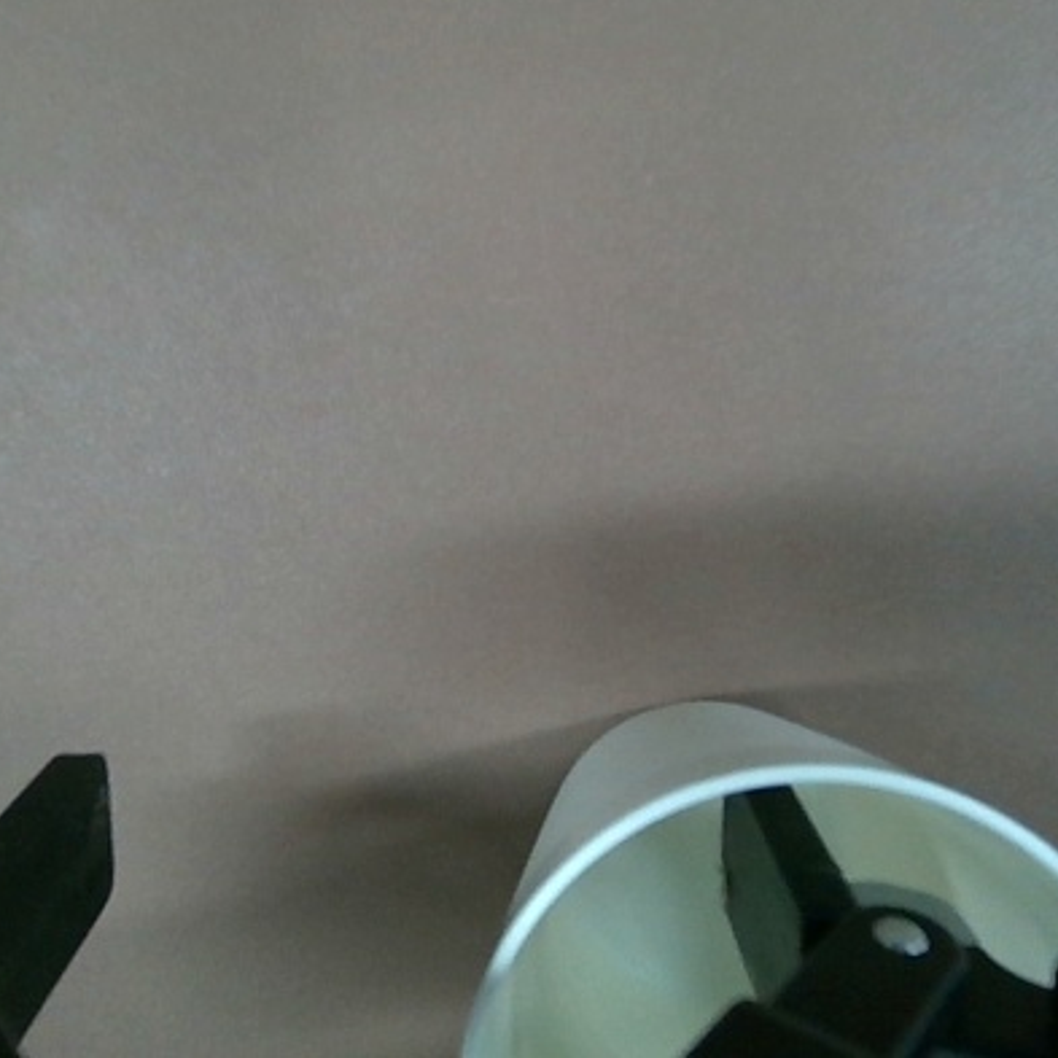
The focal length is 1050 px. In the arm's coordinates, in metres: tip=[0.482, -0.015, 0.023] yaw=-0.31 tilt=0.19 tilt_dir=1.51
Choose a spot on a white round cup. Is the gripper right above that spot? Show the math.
White round cup: at (615, 965)
Where the gripper would land: (435, 772)
Offset right in the picture ≈ 0.033 m
Offset up in the picture ≈ -0.034 m
Picture right, in the arm's axes = (cos(yaw), sin(yaw)) = (cos(-0.31), sin(-0.31)) = (0.952, -0.305)
Picture up, in the arm's axes = (-sin(yaw), cos(yaw)) = (0.305, 0.952)
Move = offset right × picture right + offset up × picture up = 0.033 × (0.952, -0.305) + (-0.034) × (0.305, 0.952) = (0.021, -0.042) m
Target = tip + move = (0.482, -0.015) + (0.021, -0.042) = (0.503, -0.057) m
Length of the move = √(0.021² + (-0.042)²) = 0.047 m
Lined up (within 0.02 m)? 0.047 ≥ 0.02, so no
